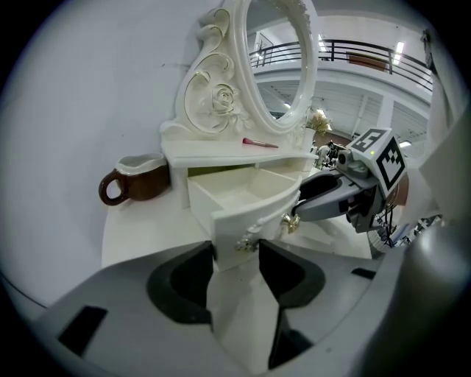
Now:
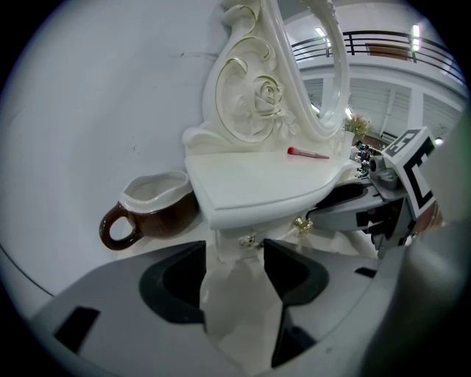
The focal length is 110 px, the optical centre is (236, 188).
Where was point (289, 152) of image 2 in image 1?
[244, 142]
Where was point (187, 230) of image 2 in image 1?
[160, 195]
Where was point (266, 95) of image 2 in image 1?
[221, 99]
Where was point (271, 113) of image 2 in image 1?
[226, 112]
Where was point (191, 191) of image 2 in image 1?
[165, 165]
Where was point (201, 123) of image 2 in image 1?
[173, 118]
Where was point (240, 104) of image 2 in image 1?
[202, 105]
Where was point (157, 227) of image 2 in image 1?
[140, 189]
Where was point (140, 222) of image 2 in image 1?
[127, 186]
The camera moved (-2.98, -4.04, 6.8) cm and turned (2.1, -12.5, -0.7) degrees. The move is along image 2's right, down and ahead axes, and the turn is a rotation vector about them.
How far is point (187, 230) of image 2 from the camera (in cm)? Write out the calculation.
In image 1: (160, 195)
Lens distortion: too large to triangulate
Estimated depth ~ 14.6 cm
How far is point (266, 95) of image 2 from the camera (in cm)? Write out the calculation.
In image 1: (221, 99)
Lens distortion: too large to triangulate
Estimated depth ~ 13.2 cm
